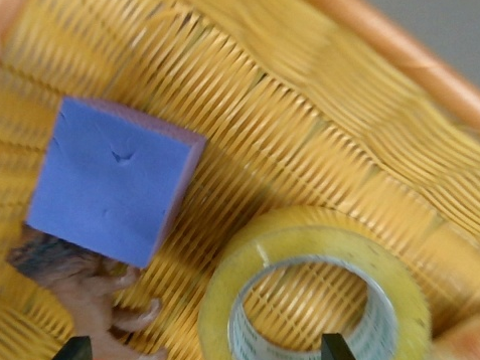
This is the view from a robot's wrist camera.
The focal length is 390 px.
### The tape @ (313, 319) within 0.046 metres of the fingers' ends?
no

